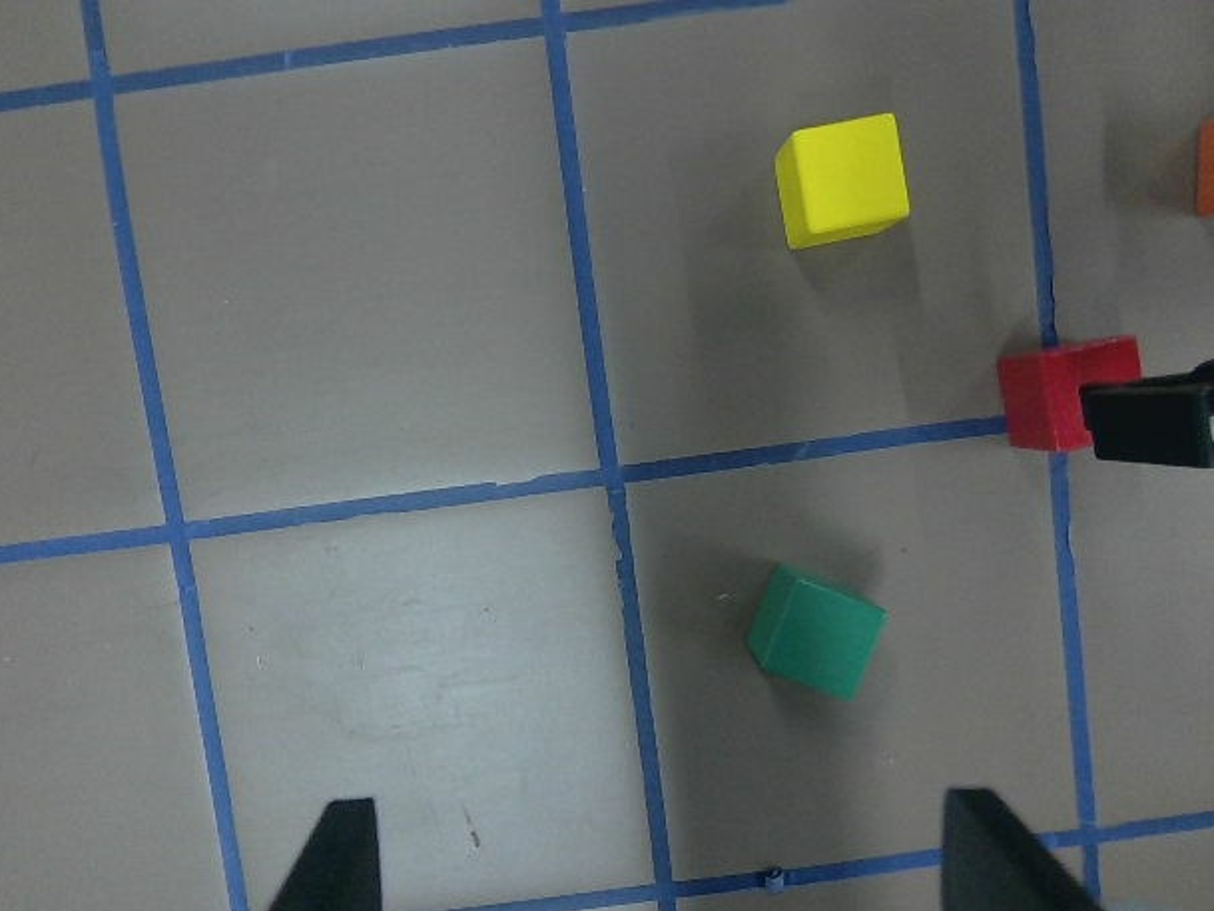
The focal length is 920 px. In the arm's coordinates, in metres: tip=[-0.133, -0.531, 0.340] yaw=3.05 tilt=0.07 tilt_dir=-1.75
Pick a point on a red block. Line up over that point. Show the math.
Red block: at (1055, 389)
Spot straight below the gripper: (606, 561)
Error right in the image: about 0.218 m
Error up in the image: about 0.085 m
Image right, in the arm's axes = (cos(yaw), sin(yaw)) = (cos(3.05), sin(3.05)) = (-0.996, 0.091)
Image up, in the arm's axes = (-sin(yaw), cos(yaw)) = (-0.091, -0.996)
Move = error right * image right + error up * image up = 0.218 * (-0.996, 0.091) + 0.085 * (-0.091, -0.996) = (-0.225, -0.065) m
New position = tip + move = (-0.133, -0.531) + (-0.225, -0.065) = (-0.358, -0.596) m
Length of the move = sqrt((-0.225)^2 + (-0.065)^2) = 0.234 m
Lined up to begin with (within 0.02 m)? 0.234 >= 0.02, so no
